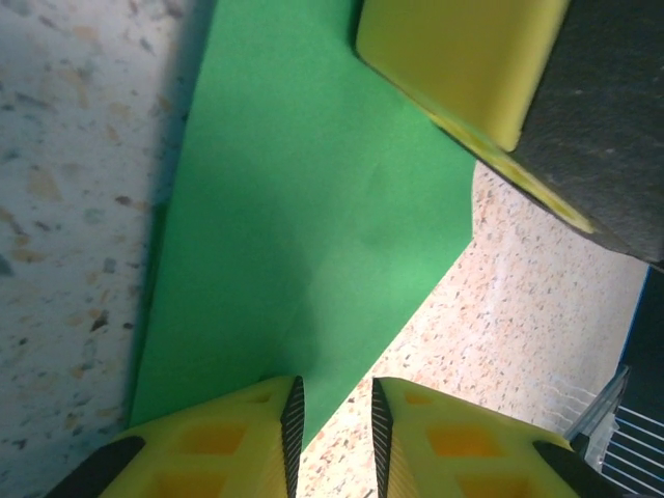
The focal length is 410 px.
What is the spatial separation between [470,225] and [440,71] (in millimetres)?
76

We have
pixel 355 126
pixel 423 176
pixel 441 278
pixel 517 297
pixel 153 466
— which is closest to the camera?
pixel 153 466

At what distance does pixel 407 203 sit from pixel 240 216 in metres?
0.051

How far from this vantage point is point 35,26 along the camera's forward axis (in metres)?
0.050

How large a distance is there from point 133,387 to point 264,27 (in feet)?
0.217

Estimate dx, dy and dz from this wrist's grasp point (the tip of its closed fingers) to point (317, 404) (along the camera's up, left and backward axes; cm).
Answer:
(-0.6, 0.5, -1.2)

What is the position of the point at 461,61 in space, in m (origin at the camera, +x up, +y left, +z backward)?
(0.031, -0.021, -0.066)

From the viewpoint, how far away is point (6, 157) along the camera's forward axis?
0.166ft

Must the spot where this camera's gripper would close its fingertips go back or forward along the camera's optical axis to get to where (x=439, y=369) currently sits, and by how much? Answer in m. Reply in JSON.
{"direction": "forward", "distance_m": 0.057}

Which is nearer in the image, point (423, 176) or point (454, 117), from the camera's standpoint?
point (454, 117)

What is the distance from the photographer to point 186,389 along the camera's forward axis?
7.6cm

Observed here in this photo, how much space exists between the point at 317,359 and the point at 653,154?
7.9cm

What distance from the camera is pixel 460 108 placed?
0.067 m

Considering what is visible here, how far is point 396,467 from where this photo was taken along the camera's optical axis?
0.217 ft

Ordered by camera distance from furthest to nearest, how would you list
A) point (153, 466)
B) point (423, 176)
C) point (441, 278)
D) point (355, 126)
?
point (441, 278)
point (423, 176)
point (355, 126)
point (153, 466)

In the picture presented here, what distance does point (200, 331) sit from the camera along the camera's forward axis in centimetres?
7.6

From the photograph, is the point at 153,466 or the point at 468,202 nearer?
the point at 153,466

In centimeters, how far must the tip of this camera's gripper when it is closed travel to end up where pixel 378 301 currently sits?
2.9

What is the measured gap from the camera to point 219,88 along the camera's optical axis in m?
0.067

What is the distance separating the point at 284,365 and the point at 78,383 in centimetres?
4.3

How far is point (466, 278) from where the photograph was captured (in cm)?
14.8

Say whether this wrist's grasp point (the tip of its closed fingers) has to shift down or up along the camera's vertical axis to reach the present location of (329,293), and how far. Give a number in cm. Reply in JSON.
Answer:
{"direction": "up", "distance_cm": 2.3}

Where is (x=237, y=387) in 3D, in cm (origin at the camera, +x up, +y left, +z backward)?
(-2.9, 2.0, -8.5)

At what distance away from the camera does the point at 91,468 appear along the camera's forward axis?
2.18 inches

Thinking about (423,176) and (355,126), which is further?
(423,176)

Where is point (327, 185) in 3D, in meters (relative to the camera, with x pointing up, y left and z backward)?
(0.014, 0.001, -0.088)
